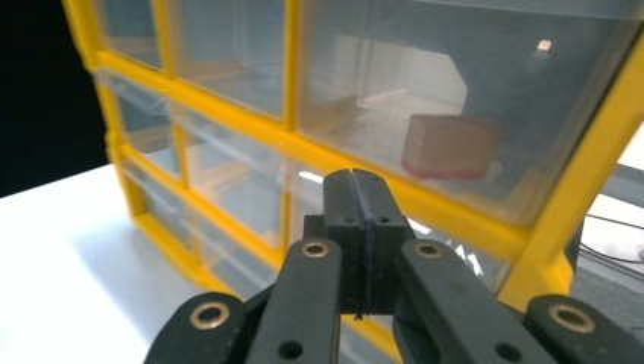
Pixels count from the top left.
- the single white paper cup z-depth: Single white paper cup not visible
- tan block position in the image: <450, 144>
